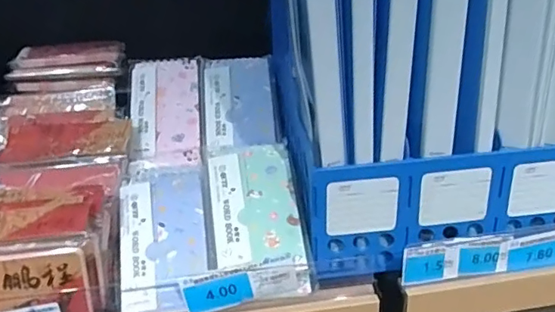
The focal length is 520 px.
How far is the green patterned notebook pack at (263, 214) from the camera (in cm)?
46.8
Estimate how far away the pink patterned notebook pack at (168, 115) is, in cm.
58.5
